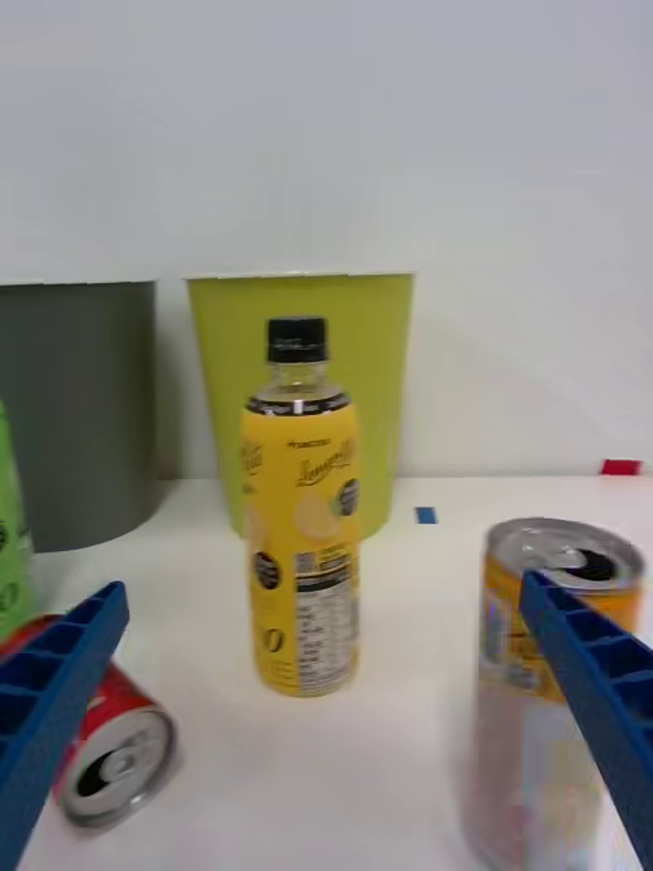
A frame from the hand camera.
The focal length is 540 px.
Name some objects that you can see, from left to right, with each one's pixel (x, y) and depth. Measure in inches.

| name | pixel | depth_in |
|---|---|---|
| dark gray bin | [76, 361] | 16.6 |
| red can | [121, 751] | 9.1 |
| yellow plastic bottle | [299, 433] | 10.0 |
| yellow-green bin | [367, 315] | 16.2 |
| orange and white can | [533, 792] | 7.5 |

